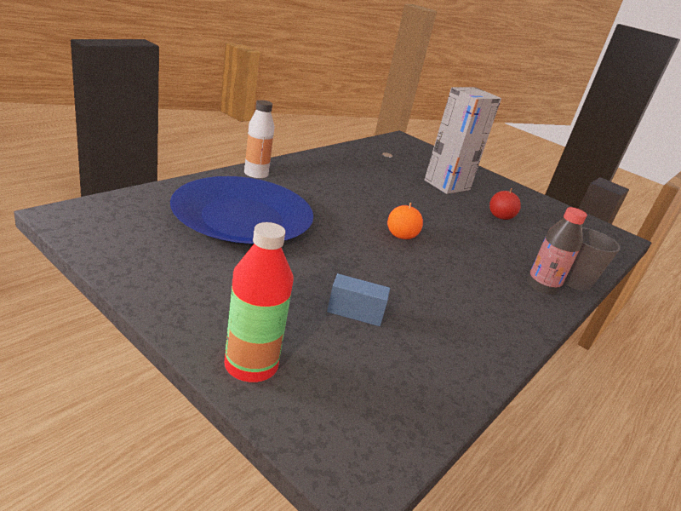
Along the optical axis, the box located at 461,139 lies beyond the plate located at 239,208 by 0.18 metres.
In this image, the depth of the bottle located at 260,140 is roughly 1.00 metres.
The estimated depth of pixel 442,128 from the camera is 1.13 metres.
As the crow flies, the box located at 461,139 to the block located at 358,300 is 0.54 metres.
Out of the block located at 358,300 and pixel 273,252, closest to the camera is pixel 273,252.
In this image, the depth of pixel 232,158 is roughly 3.29 metres.
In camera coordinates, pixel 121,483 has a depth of 1.39 metres.
